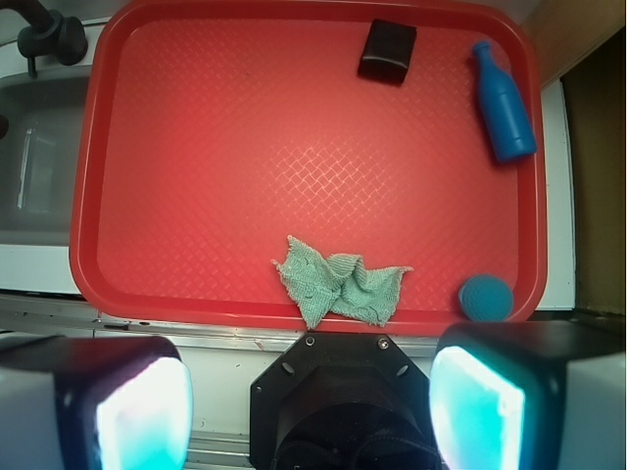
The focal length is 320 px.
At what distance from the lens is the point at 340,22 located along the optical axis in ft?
0.974

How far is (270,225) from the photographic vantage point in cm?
28.4

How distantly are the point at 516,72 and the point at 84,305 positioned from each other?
1.484ft

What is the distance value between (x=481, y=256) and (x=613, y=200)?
0.120 m

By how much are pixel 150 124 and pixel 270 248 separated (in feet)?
0.519

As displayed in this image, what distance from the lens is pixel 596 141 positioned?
26.1 centimetres

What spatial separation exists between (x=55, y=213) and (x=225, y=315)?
0.188 m

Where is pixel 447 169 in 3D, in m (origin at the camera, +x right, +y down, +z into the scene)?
(0.135, -0.063, 0.288)

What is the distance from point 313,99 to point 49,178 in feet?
0.847

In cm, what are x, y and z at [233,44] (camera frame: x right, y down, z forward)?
(-6.0, -18.3, 29.5)

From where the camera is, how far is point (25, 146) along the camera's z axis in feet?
0.957

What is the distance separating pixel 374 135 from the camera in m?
0.290

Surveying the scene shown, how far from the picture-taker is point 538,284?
266 millimetres

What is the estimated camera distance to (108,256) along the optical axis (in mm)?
281

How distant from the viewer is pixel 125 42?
0.966ft

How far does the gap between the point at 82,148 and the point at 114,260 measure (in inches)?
4.10

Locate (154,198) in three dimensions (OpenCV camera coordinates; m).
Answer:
(-0.128, -0.037, 0.285)

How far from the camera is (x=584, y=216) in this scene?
277mm
